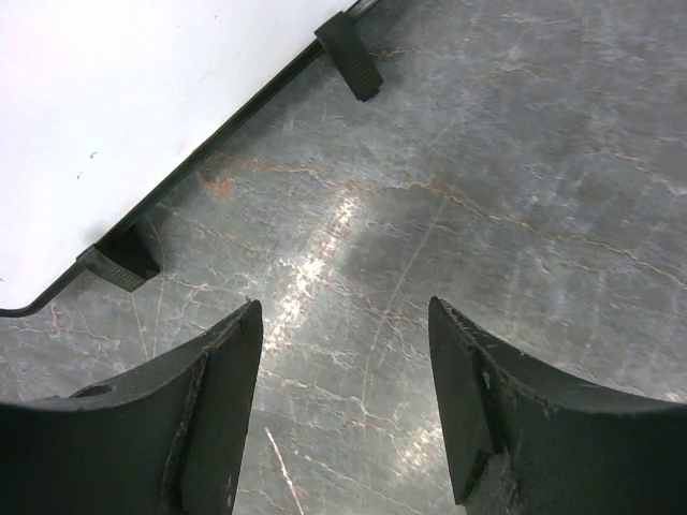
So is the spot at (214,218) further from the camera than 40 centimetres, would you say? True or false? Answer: False.
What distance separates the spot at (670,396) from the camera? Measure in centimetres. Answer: 18.1 centimetres.
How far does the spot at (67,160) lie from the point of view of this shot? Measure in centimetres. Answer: 18.1 centimetres.
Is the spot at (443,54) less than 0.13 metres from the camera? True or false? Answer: False.
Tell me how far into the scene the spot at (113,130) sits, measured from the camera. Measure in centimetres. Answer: 17.6 centimetres.
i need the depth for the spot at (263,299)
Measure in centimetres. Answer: 21.9 centimetres.
